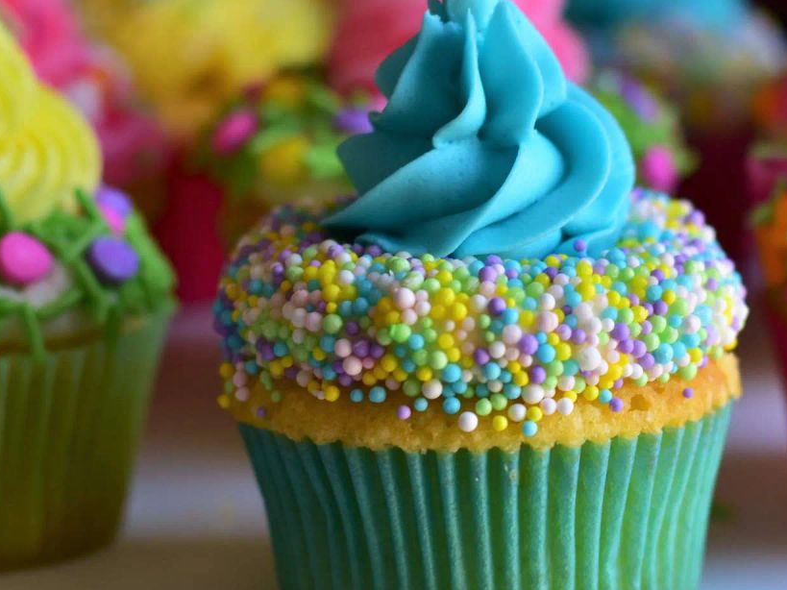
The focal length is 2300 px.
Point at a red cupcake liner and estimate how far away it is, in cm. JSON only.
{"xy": [192, 231], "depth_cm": 44.6}
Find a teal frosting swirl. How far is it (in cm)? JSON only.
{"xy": [485, 143], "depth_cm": 29.4}
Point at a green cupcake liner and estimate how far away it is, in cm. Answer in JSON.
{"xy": [490, 544], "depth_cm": 28.2}
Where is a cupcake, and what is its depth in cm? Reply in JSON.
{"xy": [484, 369], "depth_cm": 27.2}
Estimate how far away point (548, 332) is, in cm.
27.3
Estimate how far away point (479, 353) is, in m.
0.272
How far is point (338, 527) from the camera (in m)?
0.288
